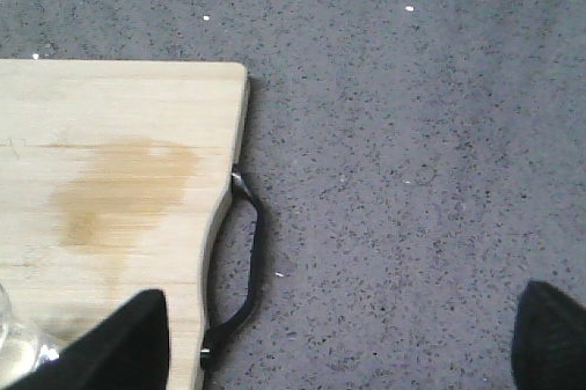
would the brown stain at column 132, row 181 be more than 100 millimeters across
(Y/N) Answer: N
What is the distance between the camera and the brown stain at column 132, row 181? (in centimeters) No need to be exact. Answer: 31 centimeters
